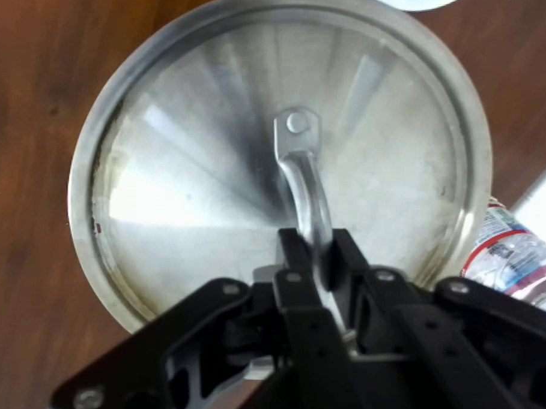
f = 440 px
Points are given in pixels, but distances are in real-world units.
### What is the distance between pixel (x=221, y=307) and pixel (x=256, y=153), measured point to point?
about 3.3in

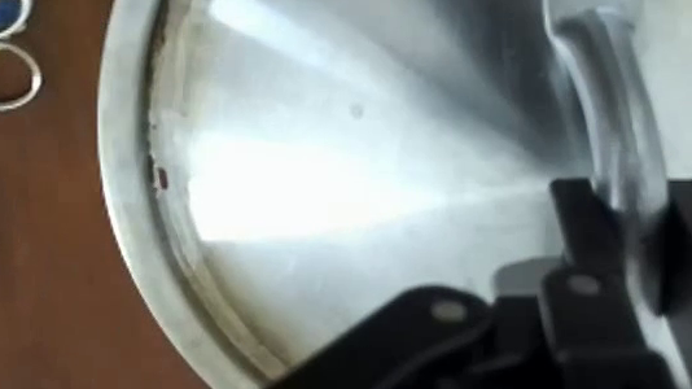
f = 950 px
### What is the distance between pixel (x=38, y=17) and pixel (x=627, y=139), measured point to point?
about 6.5in

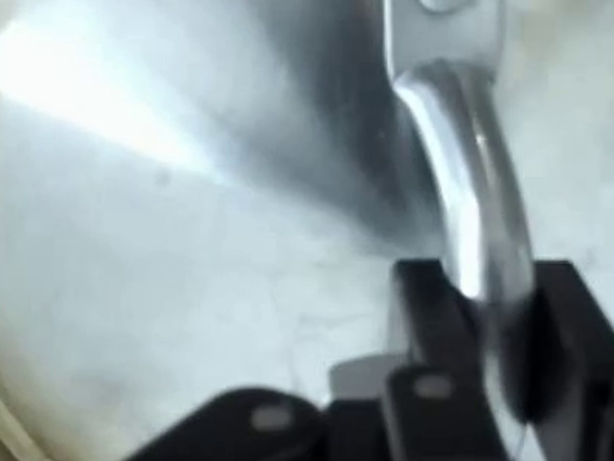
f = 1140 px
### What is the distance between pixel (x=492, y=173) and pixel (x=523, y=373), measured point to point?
about 1.1in

